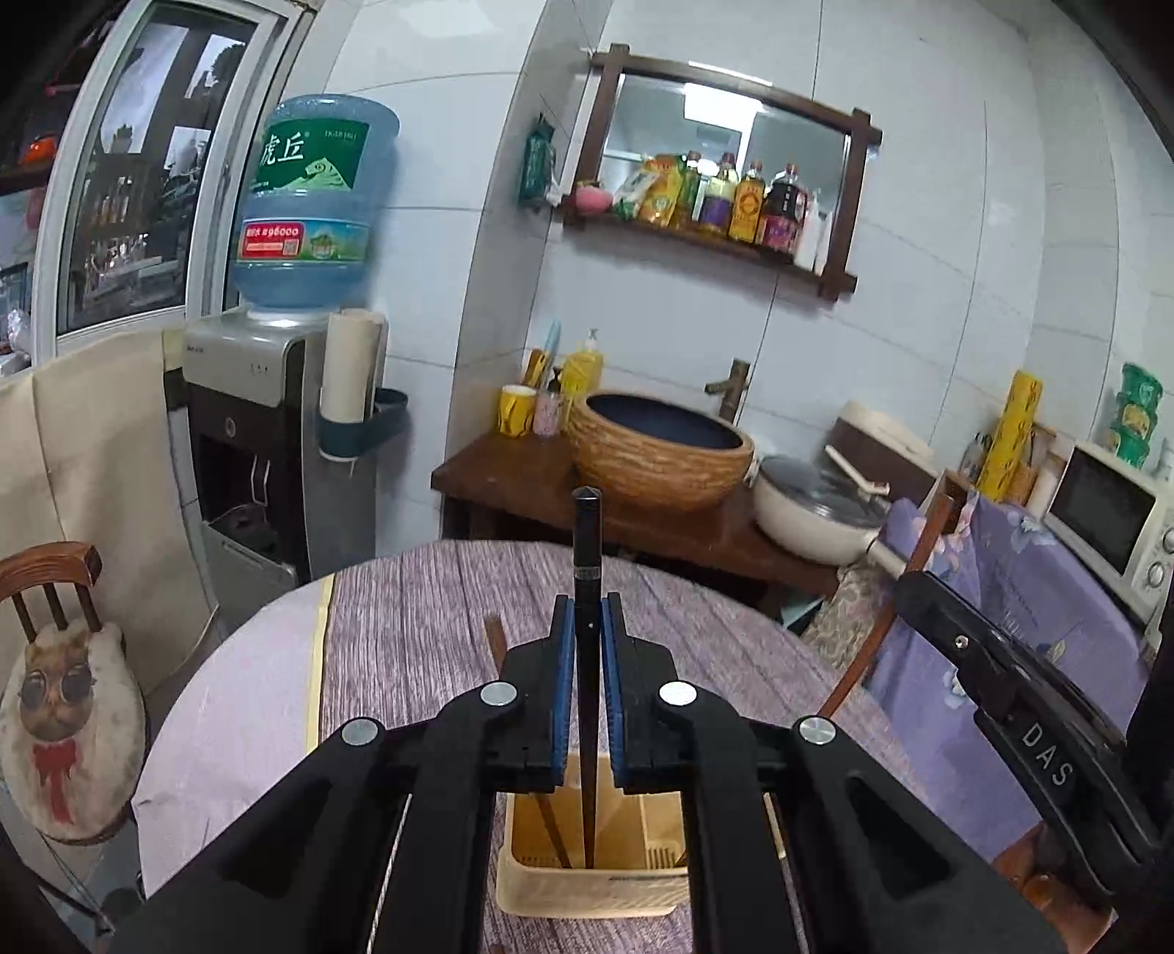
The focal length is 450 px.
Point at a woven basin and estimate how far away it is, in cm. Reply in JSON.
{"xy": [654, 452], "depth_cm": 73.8}
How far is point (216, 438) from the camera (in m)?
0.60
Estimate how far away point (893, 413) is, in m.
1.01
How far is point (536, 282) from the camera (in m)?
1.04
